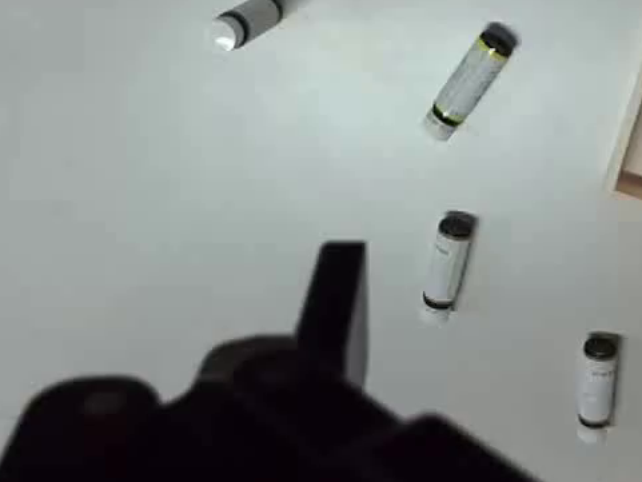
(1) How far from the camera would you say the yellow-edged cylinder located at column 469, row 80 is?
A. 0.630 m
B. 0.368 m
Solution: A
(2) How far from the camera would you say the spot at column 541, row 208 is?
A. 0.342 m
B. 0.672 m
C. 0.479 m
Solution: B
(3) How far from the camera would you say the spot at column 116, row 259 is?
A. 1.667 m
B. 0.805 m
Solution: B
(4) How far from the camera would you say the spot at column 466, row 166 is?
A. 0.676 m
B. 0.319 m
C. 0.151 m
Solution: A
(5) How far from the camera would you say the spot at column 238, row 382 is?
A. 0.117 m
B. 0.040 m
C. 0.068 m
D. 0.201 m
Solution: A
